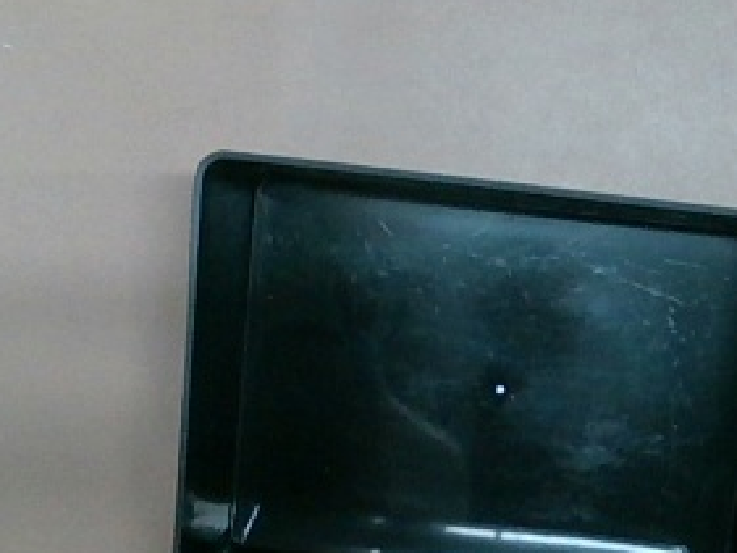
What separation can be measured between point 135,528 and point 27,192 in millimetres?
206

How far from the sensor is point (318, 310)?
0.59 meters

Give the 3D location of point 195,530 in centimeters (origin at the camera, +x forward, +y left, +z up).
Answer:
(53.0, 9.1, -13.4)

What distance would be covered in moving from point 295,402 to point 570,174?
0.21 meters

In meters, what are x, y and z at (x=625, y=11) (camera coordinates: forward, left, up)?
(0.561, -0.141, 0.143)

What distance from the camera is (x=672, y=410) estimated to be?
0.58m

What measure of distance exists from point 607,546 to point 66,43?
424mm

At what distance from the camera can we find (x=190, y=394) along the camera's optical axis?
1.665 feet

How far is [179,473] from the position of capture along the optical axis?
50.7 cm

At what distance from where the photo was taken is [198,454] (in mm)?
529

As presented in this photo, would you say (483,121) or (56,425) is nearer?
(483,121)

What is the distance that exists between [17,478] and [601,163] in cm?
39.2

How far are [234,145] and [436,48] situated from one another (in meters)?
0.12

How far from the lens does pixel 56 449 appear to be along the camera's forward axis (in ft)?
2.02

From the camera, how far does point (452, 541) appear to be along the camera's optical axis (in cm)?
59.9

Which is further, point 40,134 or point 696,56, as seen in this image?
point 40,134

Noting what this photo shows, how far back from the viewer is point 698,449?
0.58 meters

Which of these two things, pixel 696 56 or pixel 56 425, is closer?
pixel 696 56

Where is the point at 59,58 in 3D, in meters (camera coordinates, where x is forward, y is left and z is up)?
(0.591, 0.170, 0.119)

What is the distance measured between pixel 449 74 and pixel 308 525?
27.5cm

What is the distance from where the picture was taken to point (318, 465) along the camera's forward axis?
1.973ft
